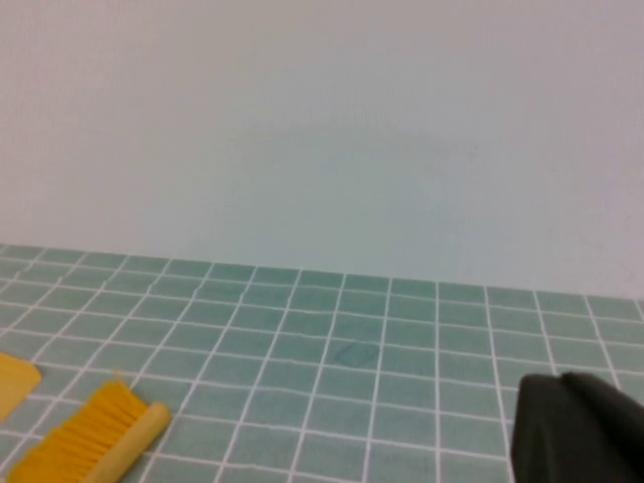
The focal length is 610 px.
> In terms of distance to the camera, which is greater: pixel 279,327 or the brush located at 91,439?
Pixel 279,327.
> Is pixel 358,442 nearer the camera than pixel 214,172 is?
Yep.
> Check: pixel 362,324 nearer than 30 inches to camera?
Yep.
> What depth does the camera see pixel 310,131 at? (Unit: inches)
20.6 inches.
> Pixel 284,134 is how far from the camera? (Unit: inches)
20.9 inches.
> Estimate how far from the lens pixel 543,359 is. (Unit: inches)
19.5 inches.
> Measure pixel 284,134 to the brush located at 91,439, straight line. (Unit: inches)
11.2 inches.
